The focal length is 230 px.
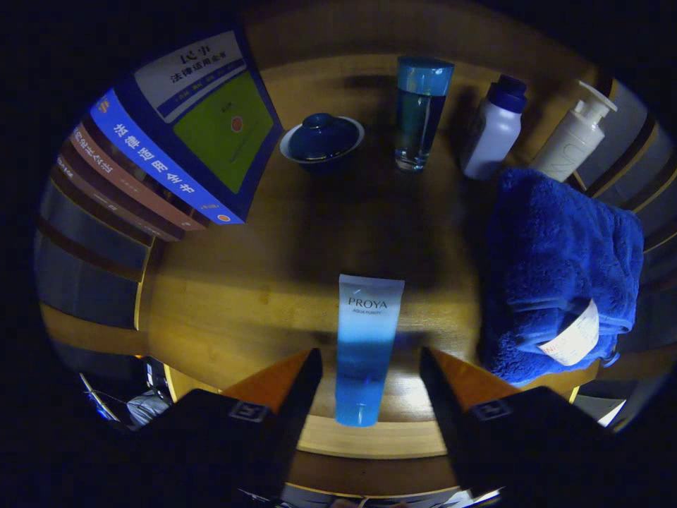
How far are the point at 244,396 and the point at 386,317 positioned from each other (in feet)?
0.367

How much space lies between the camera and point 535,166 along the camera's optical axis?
0.512 feet

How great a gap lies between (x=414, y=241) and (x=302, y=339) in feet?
0.415

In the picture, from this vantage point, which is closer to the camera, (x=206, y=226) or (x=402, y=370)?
(x=402, y=370)

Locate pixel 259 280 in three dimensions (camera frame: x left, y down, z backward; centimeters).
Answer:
(6.8, 2.5, -19.1)

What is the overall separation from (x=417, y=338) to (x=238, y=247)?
0.181m

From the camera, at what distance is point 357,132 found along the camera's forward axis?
7.28 inches

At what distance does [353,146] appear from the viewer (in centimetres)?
18.3

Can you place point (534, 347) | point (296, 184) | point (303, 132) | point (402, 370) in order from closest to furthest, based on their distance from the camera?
point (534, 347) → point (402, 370) → point (303, 132) → point (296, 184)

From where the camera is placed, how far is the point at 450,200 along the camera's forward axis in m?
0.187

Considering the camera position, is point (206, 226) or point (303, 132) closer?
point (303, 132)

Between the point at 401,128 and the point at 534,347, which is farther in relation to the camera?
the point at 401,128

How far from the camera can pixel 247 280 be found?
0.193m

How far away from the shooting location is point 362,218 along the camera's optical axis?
0.196 metres

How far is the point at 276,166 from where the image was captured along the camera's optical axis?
0.238m

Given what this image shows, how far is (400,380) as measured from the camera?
0.143 meters

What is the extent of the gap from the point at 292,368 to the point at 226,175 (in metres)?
0.180

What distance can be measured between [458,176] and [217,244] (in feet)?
0.830

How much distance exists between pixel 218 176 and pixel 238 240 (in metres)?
0.073

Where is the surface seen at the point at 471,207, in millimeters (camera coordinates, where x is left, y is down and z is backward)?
(-119, -50, -182)

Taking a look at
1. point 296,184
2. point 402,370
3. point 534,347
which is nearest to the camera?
point 534,347

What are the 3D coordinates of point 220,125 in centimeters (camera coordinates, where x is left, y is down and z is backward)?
(10.5, -12.3, -14.6)

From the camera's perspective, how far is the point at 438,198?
0.624 ft
